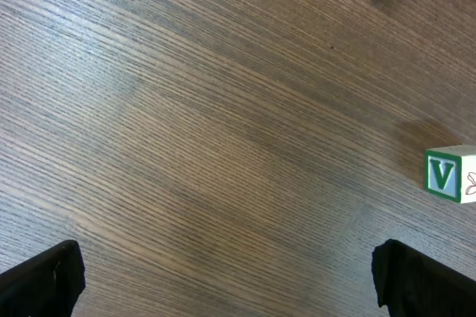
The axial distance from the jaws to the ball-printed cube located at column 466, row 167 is eight centimetres.
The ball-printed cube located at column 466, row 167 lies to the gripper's right.
